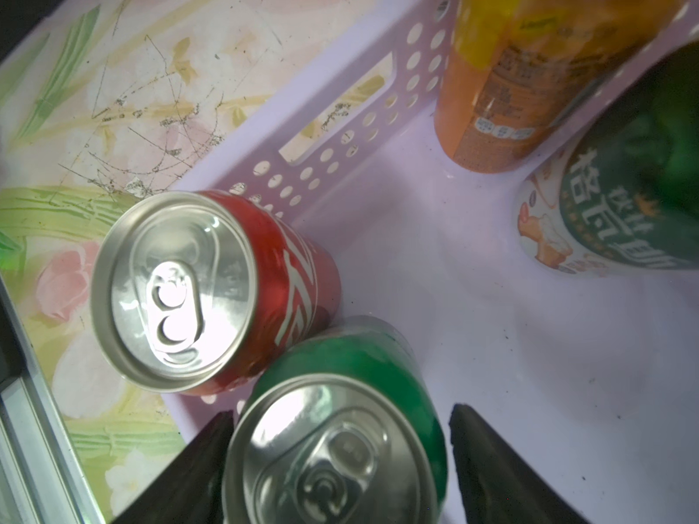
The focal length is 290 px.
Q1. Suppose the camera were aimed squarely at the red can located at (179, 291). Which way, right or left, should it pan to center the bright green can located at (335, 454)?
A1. Right

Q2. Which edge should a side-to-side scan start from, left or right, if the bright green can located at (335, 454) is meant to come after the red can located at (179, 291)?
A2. Left

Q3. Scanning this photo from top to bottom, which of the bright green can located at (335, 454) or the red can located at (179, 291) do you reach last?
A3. The bright green can

